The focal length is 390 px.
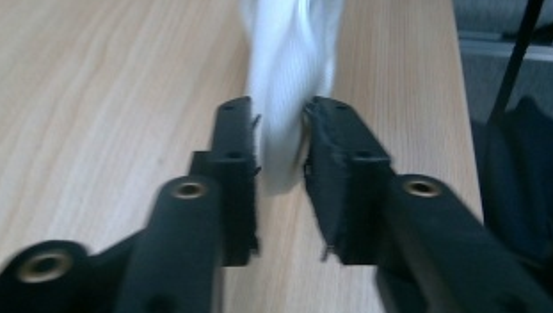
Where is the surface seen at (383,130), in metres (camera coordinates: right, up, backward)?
(0.057, 0.014, -0.210)

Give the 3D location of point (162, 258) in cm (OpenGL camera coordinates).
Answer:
(-1.7, -1.5, -5.6)

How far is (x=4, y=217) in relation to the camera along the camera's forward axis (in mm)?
185

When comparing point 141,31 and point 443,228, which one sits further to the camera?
point 141,31

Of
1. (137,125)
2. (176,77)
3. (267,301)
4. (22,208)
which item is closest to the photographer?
(267,301)

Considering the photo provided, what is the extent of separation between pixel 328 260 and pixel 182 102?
0.12 m

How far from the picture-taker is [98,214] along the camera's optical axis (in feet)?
0.61

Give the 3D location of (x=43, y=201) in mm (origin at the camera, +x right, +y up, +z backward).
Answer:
(-119, -23, -190)

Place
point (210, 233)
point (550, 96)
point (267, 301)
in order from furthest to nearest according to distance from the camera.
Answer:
point (550, 96)
point (267, 301)
point (210, 233)

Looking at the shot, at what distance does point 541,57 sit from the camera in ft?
3.82

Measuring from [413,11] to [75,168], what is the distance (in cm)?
23.9

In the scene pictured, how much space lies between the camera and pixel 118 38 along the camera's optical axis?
0.26 m

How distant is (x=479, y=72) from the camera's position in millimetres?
1141

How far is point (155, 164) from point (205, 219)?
0.15m

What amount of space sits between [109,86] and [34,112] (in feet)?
0.15

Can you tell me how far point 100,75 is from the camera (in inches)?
9.50

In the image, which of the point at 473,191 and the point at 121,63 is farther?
the point at 121,63

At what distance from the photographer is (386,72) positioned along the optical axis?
0.23 m

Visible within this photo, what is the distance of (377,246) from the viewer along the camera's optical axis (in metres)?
0.08

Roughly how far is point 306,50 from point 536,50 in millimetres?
1325

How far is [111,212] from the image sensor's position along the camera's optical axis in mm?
186

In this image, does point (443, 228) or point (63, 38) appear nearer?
point (443, 228)

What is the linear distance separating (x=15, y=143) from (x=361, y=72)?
0.21 metres
